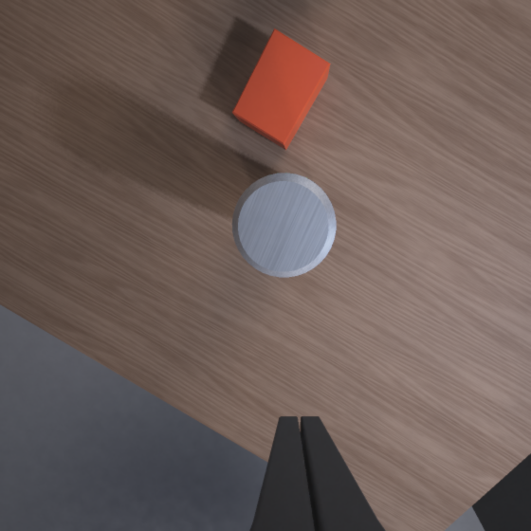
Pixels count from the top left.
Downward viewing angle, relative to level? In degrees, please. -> 75
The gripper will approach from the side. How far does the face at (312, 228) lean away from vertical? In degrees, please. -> 90
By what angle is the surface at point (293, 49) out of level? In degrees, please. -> 1
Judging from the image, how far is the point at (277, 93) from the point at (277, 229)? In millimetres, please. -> 139
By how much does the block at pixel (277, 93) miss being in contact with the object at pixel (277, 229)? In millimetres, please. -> 28
